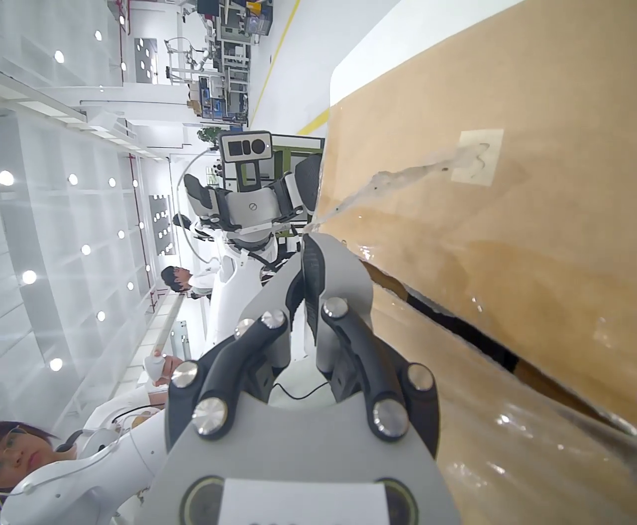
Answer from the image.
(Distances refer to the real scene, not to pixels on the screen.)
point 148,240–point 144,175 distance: 179.8 centimetres.
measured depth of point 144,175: 637.2 centimetres.
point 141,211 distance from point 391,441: 802.5 centimetres.
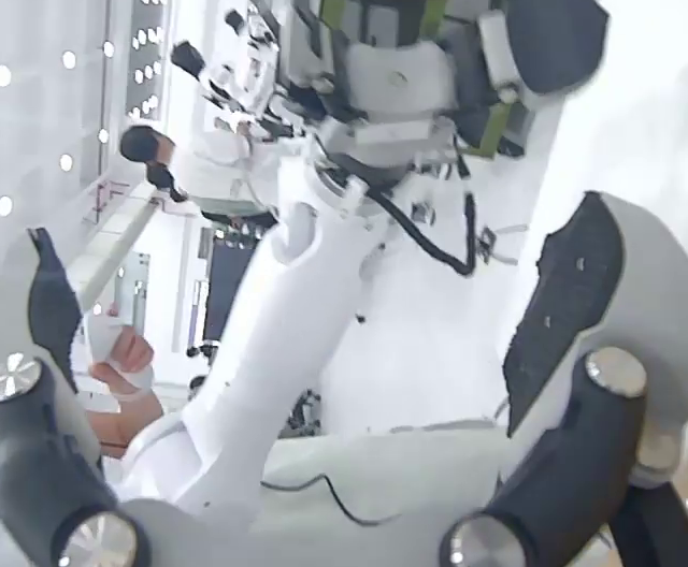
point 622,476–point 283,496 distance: 68.1 centimetres.
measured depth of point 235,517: 42.0 centimetres.
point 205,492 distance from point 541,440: 38.9 centimetres.
